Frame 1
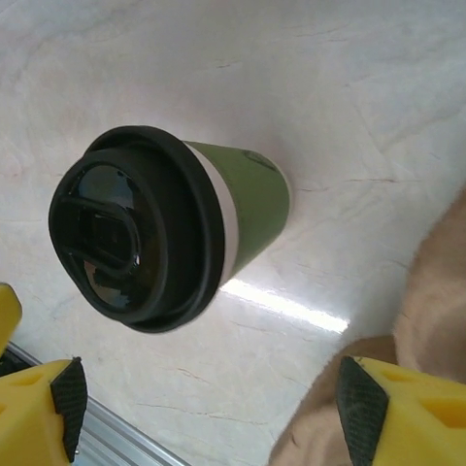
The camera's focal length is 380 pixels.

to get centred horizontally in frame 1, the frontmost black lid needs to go right.
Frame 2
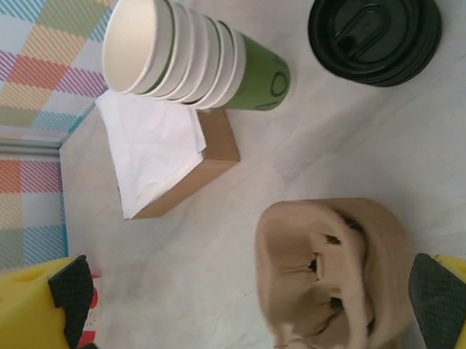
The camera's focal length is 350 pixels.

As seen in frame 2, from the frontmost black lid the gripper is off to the left.
